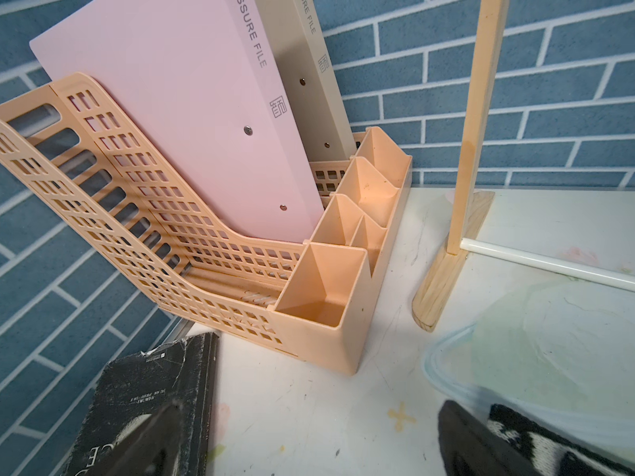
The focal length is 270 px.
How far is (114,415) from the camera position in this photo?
0.926 feet

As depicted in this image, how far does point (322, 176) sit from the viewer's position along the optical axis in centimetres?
42.6

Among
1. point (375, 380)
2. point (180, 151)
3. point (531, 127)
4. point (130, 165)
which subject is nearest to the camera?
point (375, 380)

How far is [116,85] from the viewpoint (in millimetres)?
255

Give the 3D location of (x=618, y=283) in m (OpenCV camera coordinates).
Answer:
(0.291, 0.041, 0.267)

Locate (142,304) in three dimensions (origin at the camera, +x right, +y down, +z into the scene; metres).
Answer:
(-0.262, 0.093, 0.385)

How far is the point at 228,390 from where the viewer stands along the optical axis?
28.9 cm

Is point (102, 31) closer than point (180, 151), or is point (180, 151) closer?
point (102, 31)

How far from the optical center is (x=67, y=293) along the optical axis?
309 mm

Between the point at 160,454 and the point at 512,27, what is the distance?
44.2 cm

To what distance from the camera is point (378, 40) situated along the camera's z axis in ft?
1.160

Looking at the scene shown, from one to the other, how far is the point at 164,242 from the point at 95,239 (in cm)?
9.9

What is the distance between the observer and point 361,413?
24.4 centimetres

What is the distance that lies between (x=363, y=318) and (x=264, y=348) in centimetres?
13.0

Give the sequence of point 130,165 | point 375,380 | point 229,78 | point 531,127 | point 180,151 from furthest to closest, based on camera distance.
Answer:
point 531,127
point 130,165
point 180,151
point 375,380
point 229,78

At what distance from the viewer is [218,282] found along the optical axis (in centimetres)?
41.1

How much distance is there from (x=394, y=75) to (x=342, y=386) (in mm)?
369

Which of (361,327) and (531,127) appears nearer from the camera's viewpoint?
(361,327)

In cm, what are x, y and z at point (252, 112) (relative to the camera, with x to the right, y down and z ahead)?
(-5.7, -10.1, 23.7)

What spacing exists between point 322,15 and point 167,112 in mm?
231

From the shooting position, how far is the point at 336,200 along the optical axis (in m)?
0.335

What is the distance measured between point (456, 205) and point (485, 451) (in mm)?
264

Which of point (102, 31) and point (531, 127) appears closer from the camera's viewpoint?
point (102, 31)
